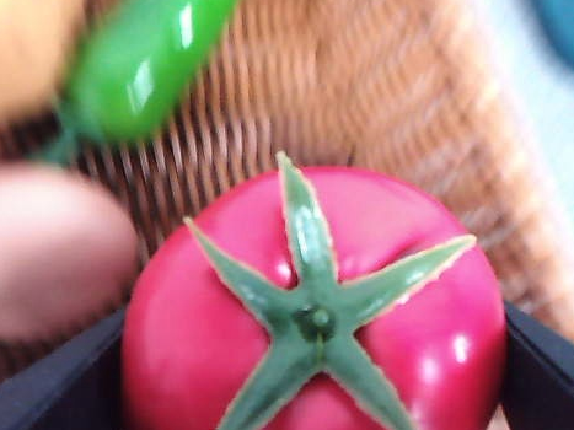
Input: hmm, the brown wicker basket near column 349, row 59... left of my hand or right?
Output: Right.
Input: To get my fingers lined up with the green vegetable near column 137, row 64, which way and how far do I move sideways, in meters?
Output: 0.058 m left.
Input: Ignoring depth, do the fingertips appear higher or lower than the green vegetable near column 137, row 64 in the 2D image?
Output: Lower.
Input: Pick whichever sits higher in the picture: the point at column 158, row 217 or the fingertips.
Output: The point at column 158, row 217.
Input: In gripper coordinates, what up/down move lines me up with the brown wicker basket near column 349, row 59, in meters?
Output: 0.042 m up.
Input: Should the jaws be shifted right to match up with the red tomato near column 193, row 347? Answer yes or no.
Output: No.
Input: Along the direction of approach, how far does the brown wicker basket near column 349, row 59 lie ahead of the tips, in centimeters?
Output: Roughly 9.9 cm.
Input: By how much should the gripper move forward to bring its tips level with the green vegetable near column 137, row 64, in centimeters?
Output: Roughly 7.6 cm.
